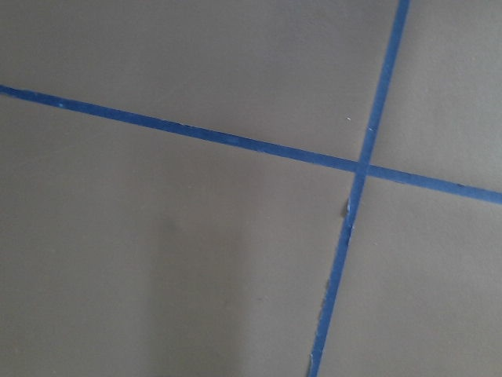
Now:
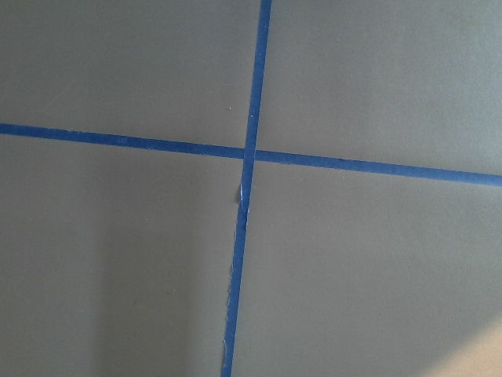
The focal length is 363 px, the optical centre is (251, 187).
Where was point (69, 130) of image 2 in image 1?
[182, 124]
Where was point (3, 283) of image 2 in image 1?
[101, 267]
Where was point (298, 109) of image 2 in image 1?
[420, 127]
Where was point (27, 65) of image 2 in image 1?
[148, 54]
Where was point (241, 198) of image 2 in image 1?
[348, 212]
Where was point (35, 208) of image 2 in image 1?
[140, 197]
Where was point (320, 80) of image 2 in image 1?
[447, 99]
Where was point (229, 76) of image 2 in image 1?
[351, 85]
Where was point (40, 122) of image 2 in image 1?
[155, 112]
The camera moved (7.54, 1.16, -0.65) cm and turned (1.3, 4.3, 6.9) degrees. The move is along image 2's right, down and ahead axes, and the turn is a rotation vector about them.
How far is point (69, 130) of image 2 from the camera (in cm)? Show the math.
In image 1: (182, 124)
Lens distortion: small
With the camera's turn undone = (182, 124) rotated by (-1.3, -4.3, -6.9) degrees = (147, 142)
Shift in x = 147 − 69 = 78 px
Pixels from centre = 147 − 251 = -104 px
Depth = (focal length × move right − pixels from centre × move ahead) / shift = (363 × 7.54 − (-104) × (-0.65)) / 78 = (2737.02 − 67.6) / 78 = 2669.42 / 78 = 34.2 cm
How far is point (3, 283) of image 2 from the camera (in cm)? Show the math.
In image 1: (101, 267)
Lens distortion: small
With the camera's turn undone = (101, 267) rotated by (-1.3, -4.3, -6.9) degrees = (79, 298)
Shift in x = 79 − 3 = 76 px
Pixels from centre = 79 − 251 = -172 px
Depth = (focal length × move right − pixels from centre × move ahead) / shift = (363 × 7.54 − (-172) × (-0.65)) / 76 = (2737.02 − 111.8) / 76 = 2625.22 / 76 = 34.5 cm
